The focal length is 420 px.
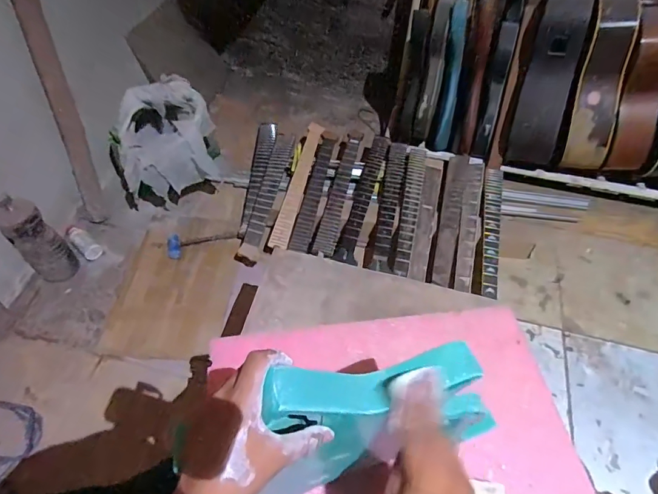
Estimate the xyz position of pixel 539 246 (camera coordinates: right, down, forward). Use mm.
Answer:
(669, -1, 1343)

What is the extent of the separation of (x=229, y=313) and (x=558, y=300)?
971 millimetres

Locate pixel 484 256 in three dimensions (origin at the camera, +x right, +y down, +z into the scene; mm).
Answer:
(445, 27, 1211)

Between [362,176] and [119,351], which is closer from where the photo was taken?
[119,351]

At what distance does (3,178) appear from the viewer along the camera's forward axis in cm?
113.9

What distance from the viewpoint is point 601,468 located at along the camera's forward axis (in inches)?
39.20

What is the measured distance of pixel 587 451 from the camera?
1.018 m

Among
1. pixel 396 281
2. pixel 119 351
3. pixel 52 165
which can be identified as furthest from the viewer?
pixel 52 165

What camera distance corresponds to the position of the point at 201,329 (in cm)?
117.3

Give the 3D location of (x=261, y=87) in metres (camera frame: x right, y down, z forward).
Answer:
(-0.278, -0.660, 1.744)

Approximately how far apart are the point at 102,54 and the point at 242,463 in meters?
1.413

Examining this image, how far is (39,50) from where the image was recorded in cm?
111.4

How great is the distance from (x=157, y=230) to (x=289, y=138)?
21.30 inches

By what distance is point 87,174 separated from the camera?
133.0cm

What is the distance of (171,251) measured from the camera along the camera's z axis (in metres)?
1.290

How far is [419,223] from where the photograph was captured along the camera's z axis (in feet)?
4.202

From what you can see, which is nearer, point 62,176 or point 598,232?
point 62,176

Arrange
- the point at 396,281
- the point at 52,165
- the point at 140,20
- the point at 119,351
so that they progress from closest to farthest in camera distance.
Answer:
the point at 396,281 < the point at 119,351 < the point at 52,165 < the point at 140,20

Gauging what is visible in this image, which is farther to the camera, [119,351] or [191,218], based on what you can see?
[191,218]

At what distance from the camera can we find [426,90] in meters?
1.358

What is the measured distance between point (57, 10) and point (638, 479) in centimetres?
187.2

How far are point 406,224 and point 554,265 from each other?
19.06 inches

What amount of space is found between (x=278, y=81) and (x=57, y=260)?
107.5 cm
